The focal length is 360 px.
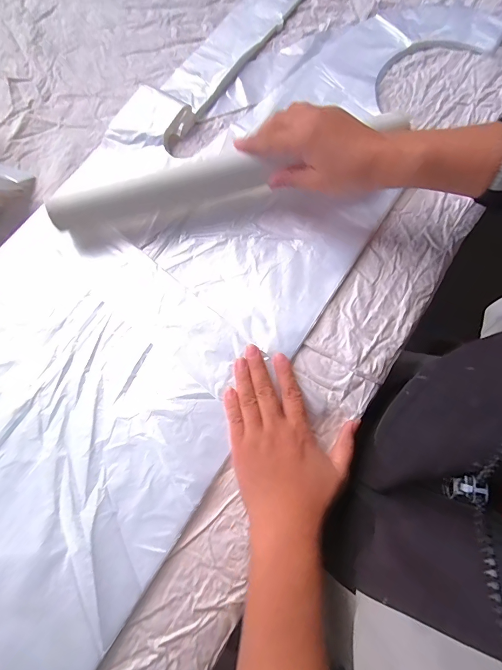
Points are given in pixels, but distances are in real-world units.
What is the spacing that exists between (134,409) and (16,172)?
309 millimetres

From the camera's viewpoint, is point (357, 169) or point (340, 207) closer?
point (357, 169)

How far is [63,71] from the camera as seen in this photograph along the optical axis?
44.3 centimetres

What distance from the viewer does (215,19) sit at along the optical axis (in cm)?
46.9

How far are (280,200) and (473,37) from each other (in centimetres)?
33.8

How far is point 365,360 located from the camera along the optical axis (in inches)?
13.32

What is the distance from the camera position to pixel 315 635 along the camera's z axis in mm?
229

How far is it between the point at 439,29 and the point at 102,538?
0.674m

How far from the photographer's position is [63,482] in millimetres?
302

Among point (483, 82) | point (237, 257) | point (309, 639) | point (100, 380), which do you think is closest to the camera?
point (309, 639)

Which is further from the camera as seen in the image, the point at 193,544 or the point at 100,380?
the point at 100,380

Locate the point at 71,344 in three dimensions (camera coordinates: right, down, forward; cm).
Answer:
(-16.9, 0.9, 33.6)

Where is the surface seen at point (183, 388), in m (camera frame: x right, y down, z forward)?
(-0.061, 0.049, 0.324)

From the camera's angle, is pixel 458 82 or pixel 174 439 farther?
pixel 458 82

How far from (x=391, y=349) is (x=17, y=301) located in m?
0.368

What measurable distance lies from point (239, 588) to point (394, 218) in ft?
1.242

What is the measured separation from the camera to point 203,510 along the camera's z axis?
0.301 m

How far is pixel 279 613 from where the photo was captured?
0.775ft

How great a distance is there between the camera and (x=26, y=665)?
0.850ft

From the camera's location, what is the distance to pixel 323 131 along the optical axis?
305 millimetres

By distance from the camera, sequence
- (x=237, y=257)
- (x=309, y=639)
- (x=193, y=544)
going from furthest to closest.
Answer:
1. (x=237, y=257)
2. (x=193, y=544)
3. (x=309, y=639)

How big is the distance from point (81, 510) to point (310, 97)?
0.495m

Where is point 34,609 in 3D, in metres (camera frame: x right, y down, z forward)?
(-0.164, 0.208, 0.271)
